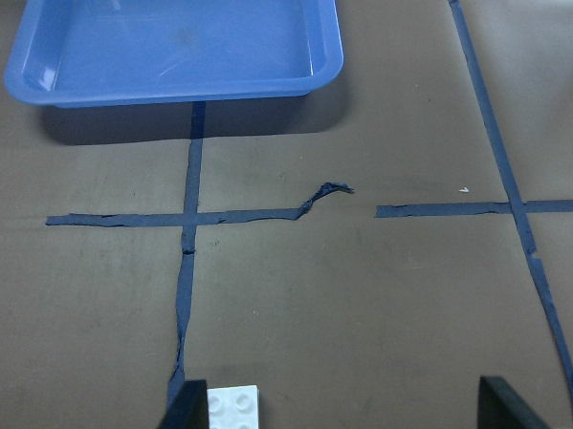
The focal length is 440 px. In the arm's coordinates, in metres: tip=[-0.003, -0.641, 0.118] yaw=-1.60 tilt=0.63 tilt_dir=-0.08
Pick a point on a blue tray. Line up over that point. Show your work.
Blue tray: pixel (83, 53)
Spot straight below the gripper: (324, 424)
Error right in the image ~ -0.204 m
Error up in the image ~ 0.304 m
Image right, in the arm's axes = (cos(yaw), sin(yaw)) = (cos(-1.60), sin(-1.60)) = (-0.029, -1.000)
Image up, in the arm's axes = (-sin(yaw), cos(yaw)) = (1.000, -0.029)
Move = error right * image right + error up * image up = -0.204 * (-0.029, -1.000) + 0.304 * (1.000, -0.029) = (0.310, 0.195) m
New position = tip + move = (-0.003, -0.641) + (0.310, 0.195) = (0.307, -0.446) m
Length of the move = sqrt(0.310**2 + 0.195**2) = 0.366 m
Lined up already (within 0.02 m)? 0.366 >= 0.02, so no
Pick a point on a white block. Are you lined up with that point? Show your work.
White block: pixel (232, 405)
Spot straight below the gripper: (324, 424)
Error right in the image ~ -0.050 m
Error up in the image ~ 0.009 m
Image right, in the arm's axes = (cos(yaw), sin(yaw)) = (cos(-1.60), sin(-1.60)) = (-0.029, -1.000)
Image up, in the arm's axes = (-sin(yaw), cos(yaw)) = (1.000, -0.029)
Move = error right * image right + error up * image up = -0.050 * (-0.029, -1.000) + 0.009 * (1.000, -0.029) = (0.010, 0.050) m
New position = tip + move = (-0.003, -0.641) + (0.010, 0.050) = (0.007, -0.591) m
Length of the move = sqrt(0.010**2 + 0.050**2) = 0.051 m
Lined up (within 0.02 m)? 0.051 >= 0.02, so no
